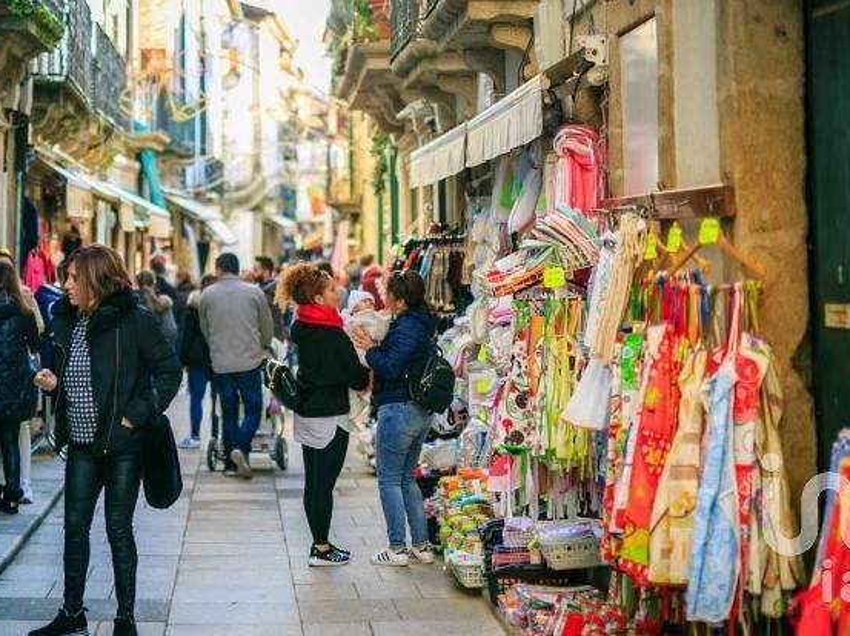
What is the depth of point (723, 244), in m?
6.258
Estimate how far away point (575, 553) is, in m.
8.234
